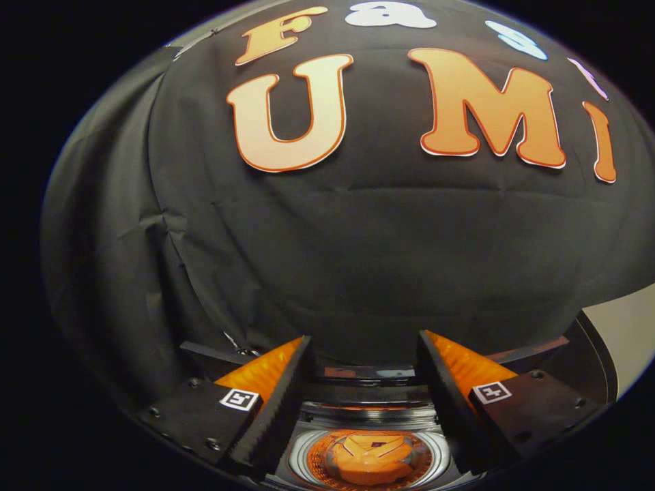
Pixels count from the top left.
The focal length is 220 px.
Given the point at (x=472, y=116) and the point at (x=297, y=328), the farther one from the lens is the point at (x=297, y=328).
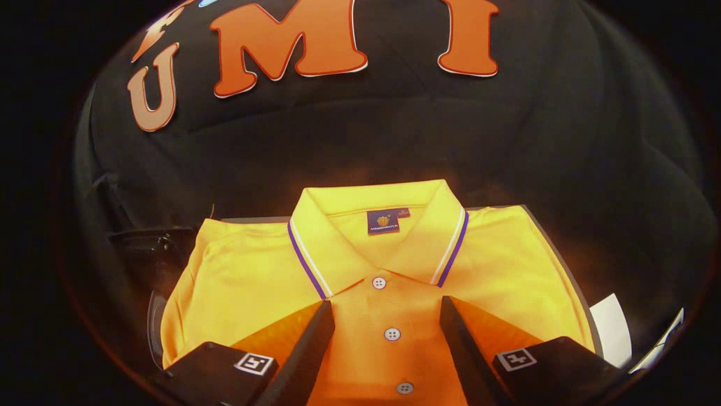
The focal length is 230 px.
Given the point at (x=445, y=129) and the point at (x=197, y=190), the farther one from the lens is the point at (x=197, y=190).
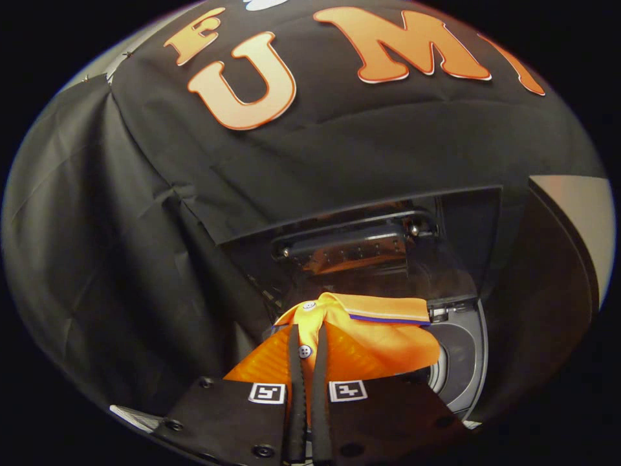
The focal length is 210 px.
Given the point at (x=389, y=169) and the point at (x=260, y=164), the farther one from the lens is the point at (x=260, y=164).
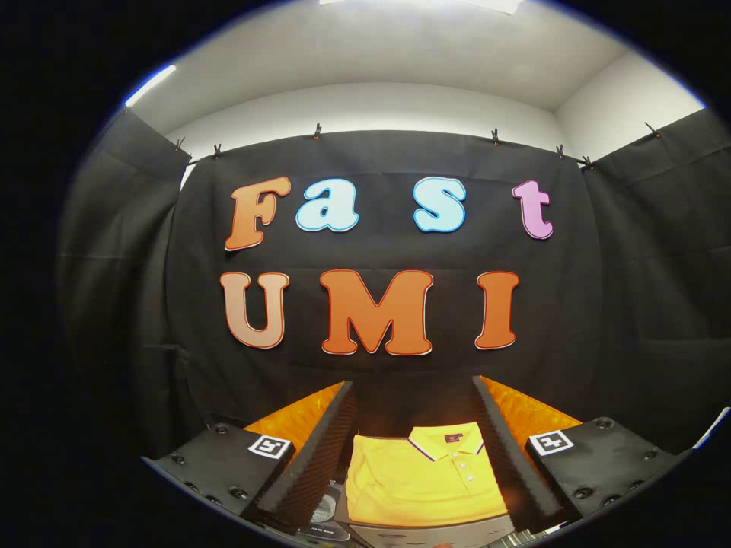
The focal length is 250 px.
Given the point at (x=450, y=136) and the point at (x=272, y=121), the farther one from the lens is the point at (x=272, y=121).
